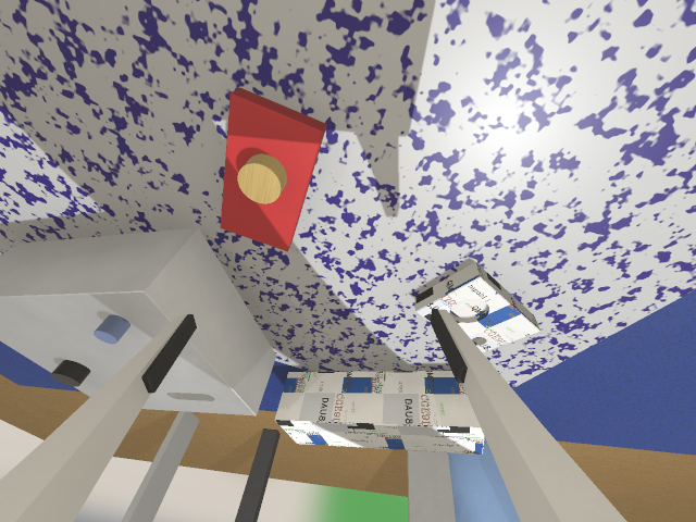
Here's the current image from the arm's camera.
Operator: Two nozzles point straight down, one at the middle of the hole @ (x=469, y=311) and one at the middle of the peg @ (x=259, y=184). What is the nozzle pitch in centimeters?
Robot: 13.4 centimetres
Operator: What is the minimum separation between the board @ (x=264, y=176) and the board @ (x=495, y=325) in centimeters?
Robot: 8.4 centimetres
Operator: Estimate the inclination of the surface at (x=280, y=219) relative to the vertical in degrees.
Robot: 90 degrees
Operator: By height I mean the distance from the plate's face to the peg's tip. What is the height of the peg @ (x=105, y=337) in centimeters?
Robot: 1.0 centimetres
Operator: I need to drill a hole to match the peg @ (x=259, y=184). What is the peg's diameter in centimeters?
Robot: 1.9 centimetres
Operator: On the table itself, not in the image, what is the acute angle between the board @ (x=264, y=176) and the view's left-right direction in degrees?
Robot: 70 degrees
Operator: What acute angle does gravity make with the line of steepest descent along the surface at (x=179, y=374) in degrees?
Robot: 90 degrees
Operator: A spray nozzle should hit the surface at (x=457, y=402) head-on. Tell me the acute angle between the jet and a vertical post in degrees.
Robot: 90 degrees
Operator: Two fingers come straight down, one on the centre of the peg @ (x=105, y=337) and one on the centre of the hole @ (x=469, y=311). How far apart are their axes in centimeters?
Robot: 18.9 centimetres
